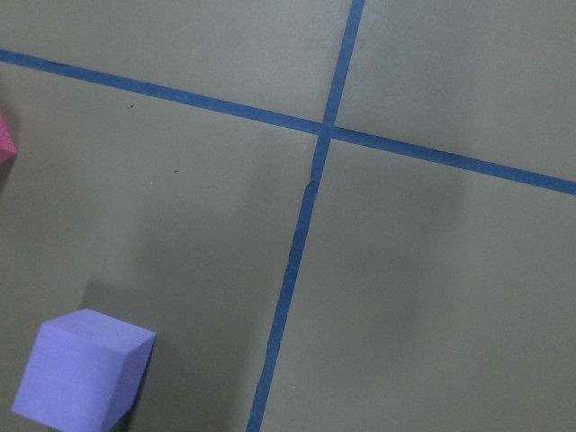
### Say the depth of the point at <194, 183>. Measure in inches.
13.1

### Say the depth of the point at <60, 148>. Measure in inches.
13.2

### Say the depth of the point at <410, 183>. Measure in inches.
12.9

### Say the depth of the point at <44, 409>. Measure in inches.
10.4

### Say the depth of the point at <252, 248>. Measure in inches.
12.9

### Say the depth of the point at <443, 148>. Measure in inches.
12.9

